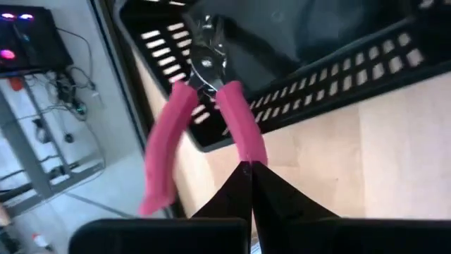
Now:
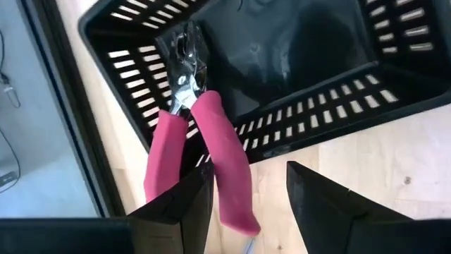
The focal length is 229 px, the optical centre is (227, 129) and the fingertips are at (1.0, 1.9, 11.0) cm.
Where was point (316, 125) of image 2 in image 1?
[334, 93]
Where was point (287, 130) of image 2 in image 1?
[307, 98]
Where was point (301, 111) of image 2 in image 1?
[323, 78]
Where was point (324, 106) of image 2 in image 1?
[347, 72]
